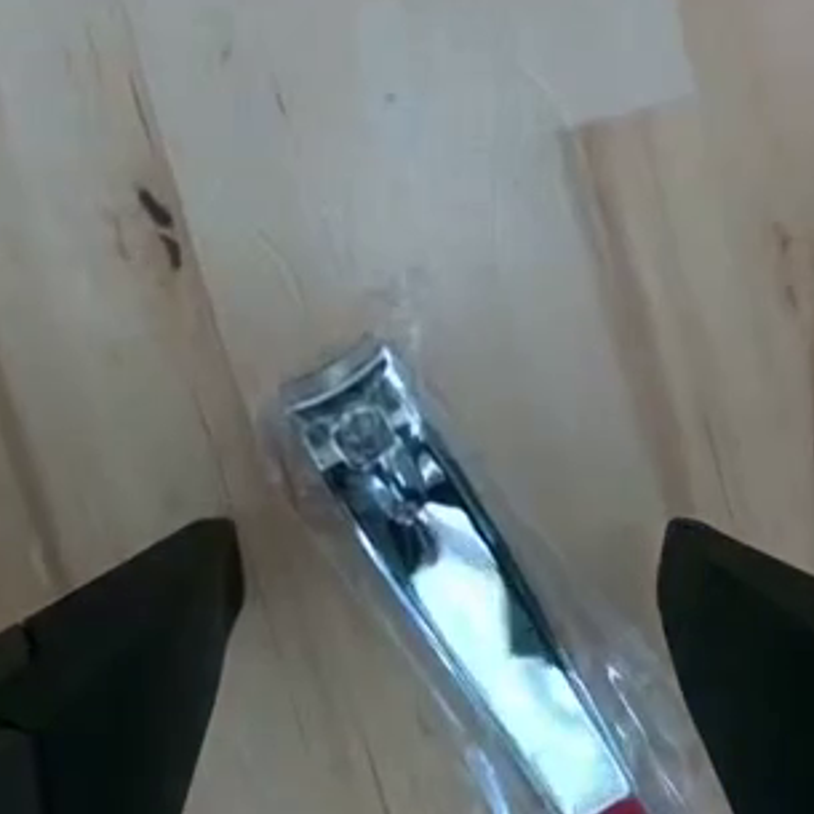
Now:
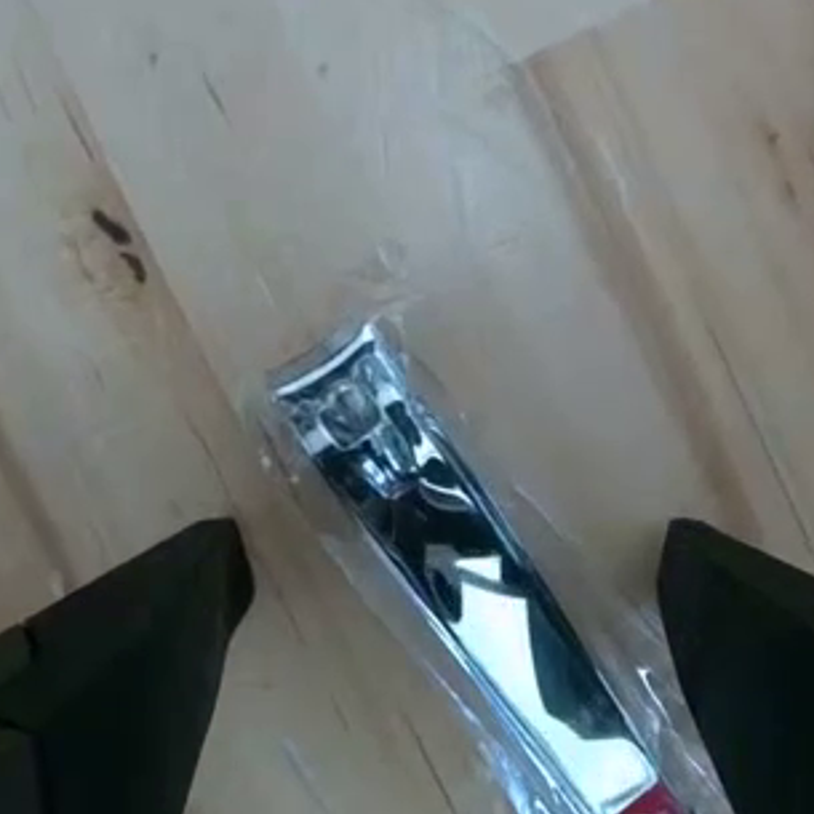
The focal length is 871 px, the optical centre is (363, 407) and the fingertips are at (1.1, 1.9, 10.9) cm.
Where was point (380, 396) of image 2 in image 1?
[393, 418]
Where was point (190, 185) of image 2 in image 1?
[241, 182]
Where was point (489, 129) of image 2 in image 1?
[533, 185]
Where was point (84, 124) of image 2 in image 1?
[146, 102]
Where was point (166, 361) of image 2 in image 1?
[187, 350]
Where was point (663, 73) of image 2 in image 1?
[698, 165]
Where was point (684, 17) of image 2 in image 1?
[723, 118]
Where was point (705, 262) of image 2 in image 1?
[707, 346]
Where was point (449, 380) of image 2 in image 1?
[458, 410]
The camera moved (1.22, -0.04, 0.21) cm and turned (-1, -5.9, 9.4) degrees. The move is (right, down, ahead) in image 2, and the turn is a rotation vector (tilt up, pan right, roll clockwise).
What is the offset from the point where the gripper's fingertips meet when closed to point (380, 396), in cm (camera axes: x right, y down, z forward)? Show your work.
In image 1: (393, 418)
Lens distortion: small
With the camera's turn undone = (393, 418) rotated by (1, 5.9, -9.4) degrees = (483, 390)
Parallax in x = 483 − 380 = 103 px
Pixels from centre = 483 − 363 = 120 px
Depth = (focal length × move right − pixels from centre × move ahead) ÷ parallax = (871 × 1.22 − 120 × 0.21) ÷ 103 = (1062.62 − 25.2) ÷ 103 = 1037.42 ÷ 103 = 10.1 cm
Right of the camera = (x − centre x) × depth ÷ focal length = (380 − 363) × 10.1 ÷ 871 = 0.2 cm
Down from the camera = (y − centre y) × depth ÷ focal length = (396 − 407) × 10.1 ÷ 871 = -0.1 cm
From the fingertips = (right, down, depth) − fingertips = (0.2, -0.1, 10.1) − (1.1, 1.9, 10.9) = (-0.9, -2.0, -0.8) cm
Between the fingers? no
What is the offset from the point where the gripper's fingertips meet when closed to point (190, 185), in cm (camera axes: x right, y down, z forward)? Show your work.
In image 1: (241, 182)
Lens distortion: small
With the camera's turn undone = (241, 182) rotated by (1, 5.9, -9.4) degrees = (295, 184)
Parallax in x = 295 − 190 = 105 px
Pixels from centre = 295 − 363 = -68 px
Depth = (focal length × move right − pixels from centre × move ahead) ÷ parallax = (871 × 1.22 − (-68) × 0.21) ÷ 105 = (1062.62 − (-14.28)) ÷ 105 = 1076.9 ÷ 105 = 10.3 cm
Right of the camera = (x − centre x) × depth ÷ focal length = (190 − 363) × 10.3 ÷ 871 = -2.0 cm
Down from the camera = (y − centre y) × depth ÷ focal length = (185 − 407) × 10.3 ÷ 871 = -2.6 cm
From the fingertips = (right, down, depth) − fingertips = (-2.0, -2.6, 10.3) − (1.1, 1.9, 10.9) = (-3.1, -4.5, -0.6) cm
Between the fingers? no
